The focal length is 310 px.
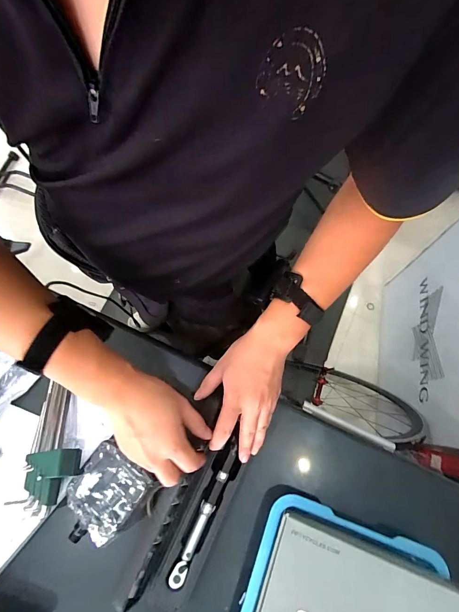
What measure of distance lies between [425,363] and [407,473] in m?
0.67

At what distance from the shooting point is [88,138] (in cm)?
21.8

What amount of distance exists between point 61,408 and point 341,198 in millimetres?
468

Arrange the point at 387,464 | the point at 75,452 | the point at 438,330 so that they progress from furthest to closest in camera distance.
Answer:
1. the point at 438,330
2. the point at 387,464
3. the point at 75,452

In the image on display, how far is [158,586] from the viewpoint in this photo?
37.5 cm

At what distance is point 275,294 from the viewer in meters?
0.39

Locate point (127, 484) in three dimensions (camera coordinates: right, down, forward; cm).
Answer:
(-13.3, 23.4, 40.0)

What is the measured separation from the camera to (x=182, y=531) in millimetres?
397

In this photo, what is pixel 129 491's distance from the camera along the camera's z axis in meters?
0.40

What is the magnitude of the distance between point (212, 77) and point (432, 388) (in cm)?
106.1

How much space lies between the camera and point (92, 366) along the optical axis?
1.027ft

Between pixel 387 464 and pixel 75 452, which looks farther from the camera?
pixel 387 464

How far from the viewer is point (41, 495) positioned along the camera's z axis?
390mm

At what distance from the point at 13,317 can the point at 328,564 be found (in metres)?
0.42

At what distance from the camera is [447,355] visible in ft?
2.93

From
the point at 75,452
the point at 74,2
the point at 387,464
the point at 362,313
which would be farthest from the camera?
the point at 362,313

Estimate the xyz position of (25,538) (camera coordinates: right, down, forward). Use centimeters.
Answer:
(-26.8, 30.8, 40.4)

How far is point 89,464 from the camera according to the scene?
403 mm

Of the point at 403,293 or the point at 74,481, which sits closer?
the point at 74,481

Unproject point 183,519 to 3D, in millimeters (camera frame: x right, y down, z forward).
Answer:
(-60, 284, 401)

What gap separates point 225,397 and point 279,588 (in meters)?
0.22

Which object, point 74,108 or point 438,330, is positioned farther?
point 438,330

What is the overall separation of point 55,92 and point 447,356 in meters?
1.05
